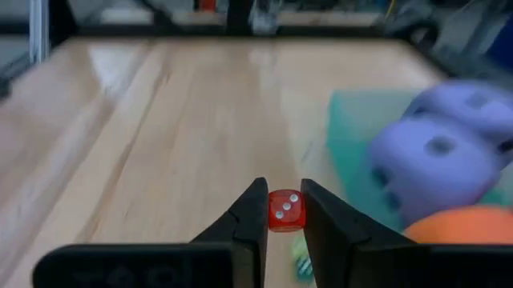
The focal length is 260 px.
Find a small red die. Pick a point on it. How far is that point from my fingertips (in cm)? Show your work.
Where the fingertips would meet: at (282, 190), depth: about 10.9 cm
Small red die: at (287, 217), depth: about 10.0 cm
Forward = object depth - fingertip depth = 10.0 - 10.9 = -0.9 cm
Right of the fingertips: about 0.1 cm
Down from the fingertips: about 0.9 cm
Total distance = sqrt(forward^2 + right^2 + down^2) = sqrt((-0.9)^2 + 0.1^2 + 0.9^2) = 1.3 cm
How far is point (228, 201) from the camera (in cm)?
25.2
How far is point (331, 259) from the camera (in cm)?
7.0
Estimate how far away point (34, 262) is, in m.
0.204
